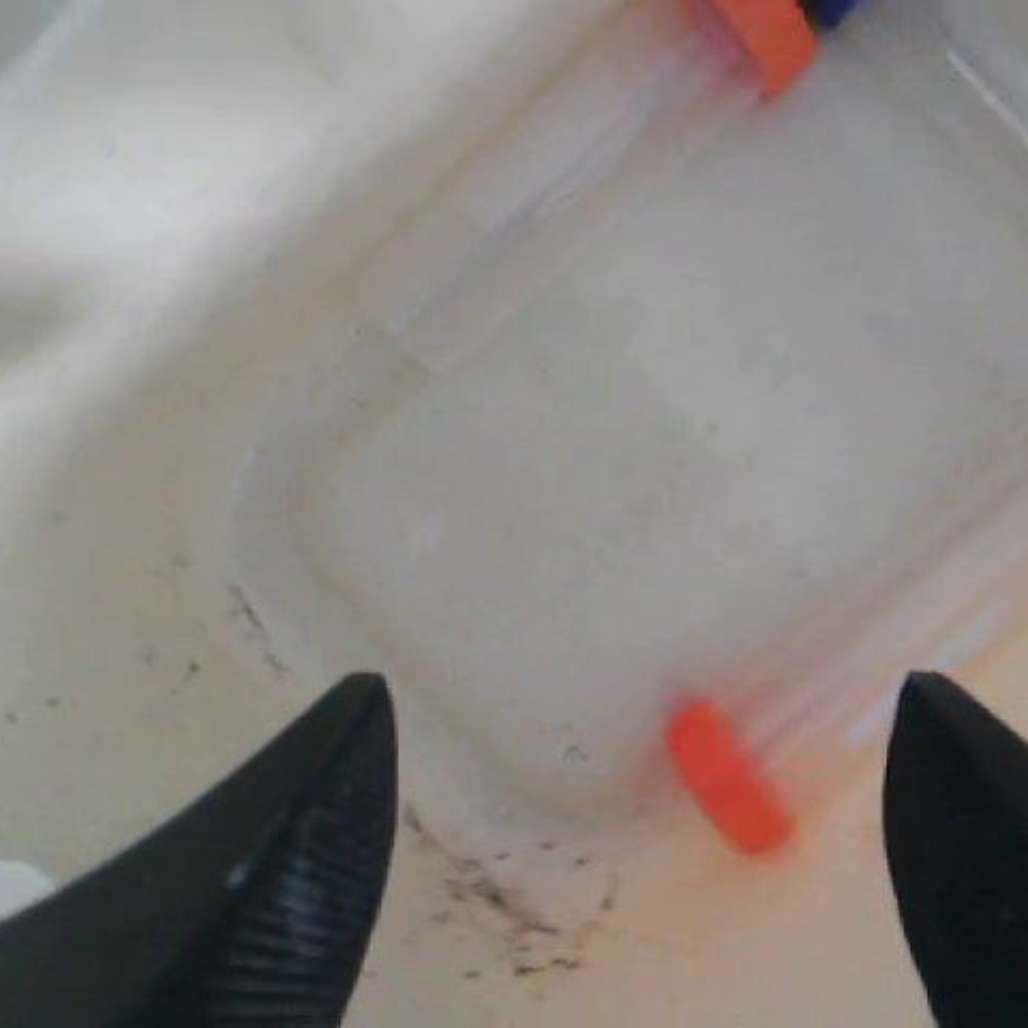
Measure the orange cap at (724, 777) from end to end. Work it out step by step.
Actual size: about 4.2 cm
Endpoints: (679, 712), (774, 849)
Size in pixels = sqrt((774 - 679)^2 + (849 - 712)^2) = 167 px
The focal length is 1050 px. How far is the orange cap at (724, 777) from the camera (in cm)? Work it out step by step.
Depth = focal length * actual size / size in pixels = 1050 * 4.2 / 167 = 26.4 cm
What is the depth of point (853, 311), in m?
0.24
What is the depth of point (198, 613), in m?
0.24
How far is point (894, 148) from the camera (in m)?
0.24
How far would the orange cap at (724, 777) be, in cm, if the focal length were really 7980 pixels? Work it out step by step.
Depth = focal length * actual size / size in pixels = 7980 * 4.2 / 167 = 200.7 cm
